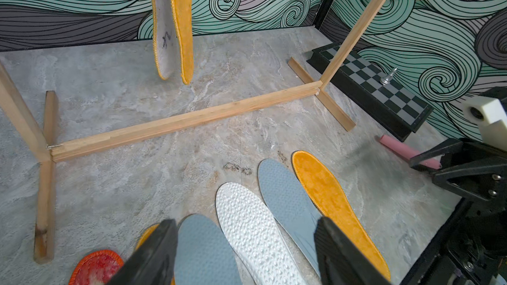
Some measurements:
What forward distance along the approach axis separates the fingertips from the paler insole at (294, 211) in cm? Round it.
Roughly 18 centimeters.
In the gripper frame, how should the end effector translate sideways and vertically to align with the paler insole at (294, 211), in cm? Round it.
9 centimeters right, then 22 centimeters down.
